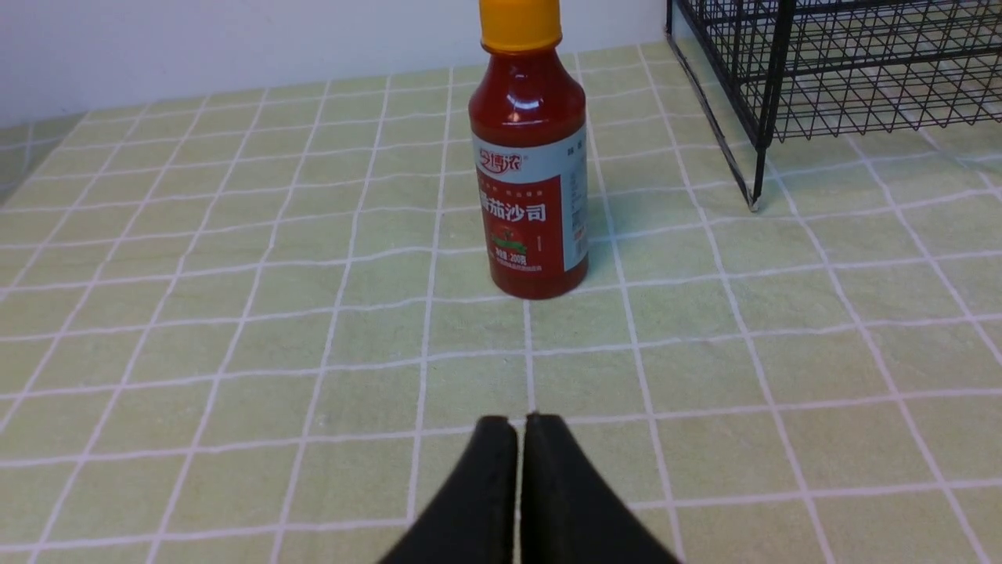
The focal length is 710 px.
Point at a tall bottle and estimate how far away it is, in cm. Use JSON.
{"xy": [527, 103], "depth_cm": 28.6}
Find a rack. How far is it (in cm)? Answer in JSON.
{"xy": [833, 67], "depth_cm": 46.9}
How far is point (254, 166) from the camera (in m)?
0.477
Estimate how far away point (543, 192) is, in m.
0.306
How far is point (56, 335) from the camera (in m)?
0.367
